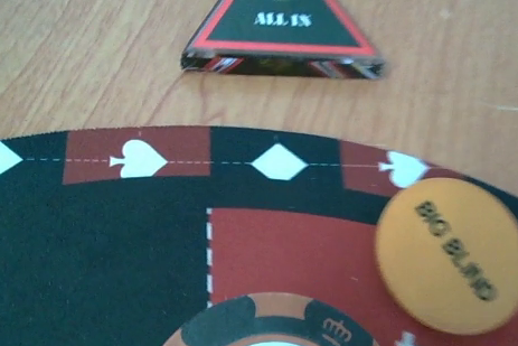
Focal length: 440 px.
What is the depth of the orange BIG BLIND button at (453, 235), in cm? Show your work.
Physical size ≈ 4.8 cm
Edge pixels: (453, 179), (453, 333)
Apparent size = 333 - 179 = 154 px
Distance = focal length × physical size / apparent size = 440 × 4.8 / 154 = 13.7 cm
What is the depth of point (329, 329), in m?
0.07
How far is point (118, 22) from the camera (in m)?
0.15
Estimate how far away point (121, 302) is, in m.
0.12
